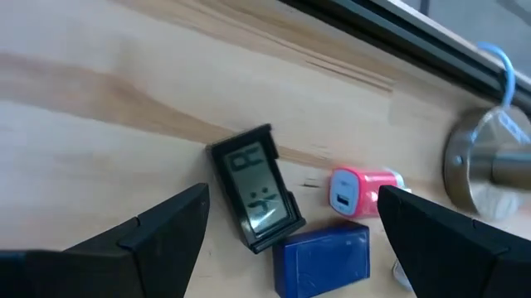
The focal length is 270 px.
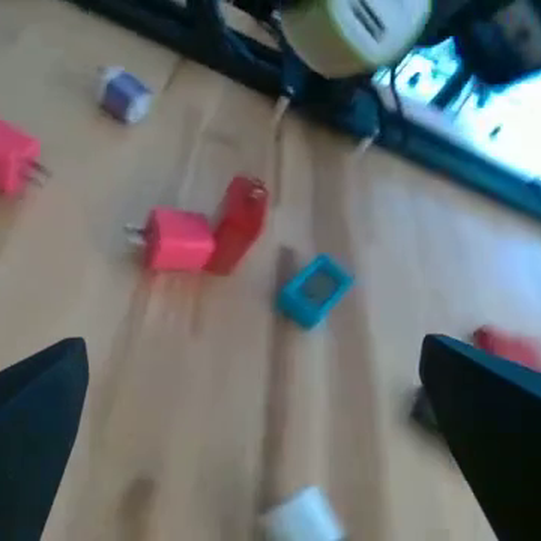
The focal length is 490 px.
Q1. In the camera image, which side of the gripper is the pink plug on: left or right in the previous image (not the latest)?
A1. right

